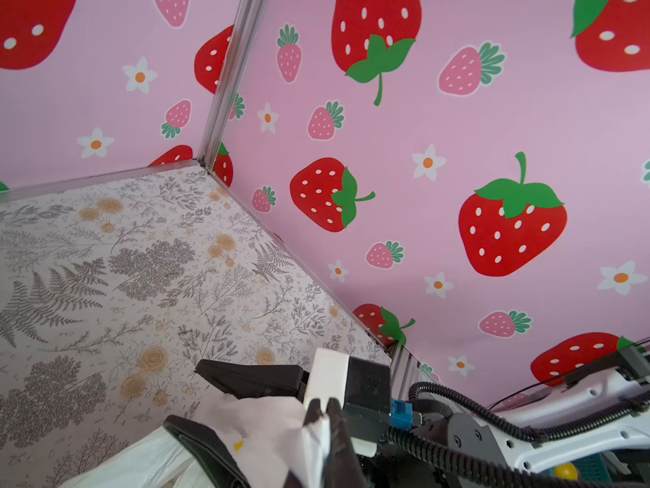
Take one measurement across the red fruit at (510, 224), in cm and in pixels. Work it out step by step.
Physical size ≈ 16.0 cm
Endpoints: (481, 188), (535, 256)
Size in pixels = √((535 − 481)² + (256 − 188)²) = 87 px
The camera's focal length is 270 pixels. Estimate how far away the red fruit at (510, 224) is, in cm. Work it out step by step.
Depth = focal length × physical size ÷ size in pixels = 270 × 16.0 ÷ 87 = 49.7 cm
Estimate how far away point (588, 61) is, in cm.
39.5
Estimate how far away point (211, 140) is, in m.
0.74
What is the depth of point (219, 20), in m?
0.56
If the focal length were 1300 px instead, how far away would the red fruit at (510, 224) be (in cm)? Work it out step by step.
Depth = focal length × physical size ÷ size in pixels = 1300 × 16.0 ÷ 87 = 239.1 cm
